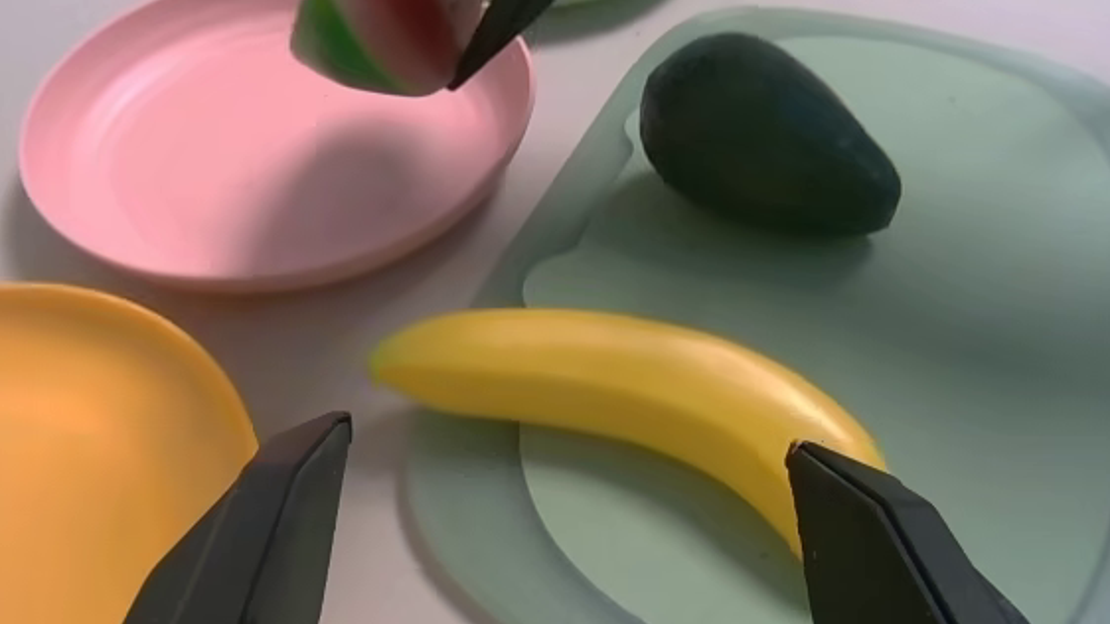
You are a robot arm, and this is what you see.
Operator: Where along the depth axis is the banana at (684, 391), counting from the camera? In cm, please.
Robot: I'd say 20.4 cm.
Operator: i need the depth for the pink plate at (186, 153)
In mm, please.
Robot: 313 mm.
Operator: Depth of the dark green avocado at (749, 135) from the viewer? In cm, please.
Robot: The camera is 25.3 cm from the dark green avocado at (749, 135).
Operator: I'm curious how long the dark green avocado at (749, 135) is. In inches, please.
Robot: Estimated 3.7 in.
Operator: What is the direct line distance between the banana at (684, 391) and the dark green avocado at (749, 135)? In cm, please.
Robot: They're about 10.4 cm apart.
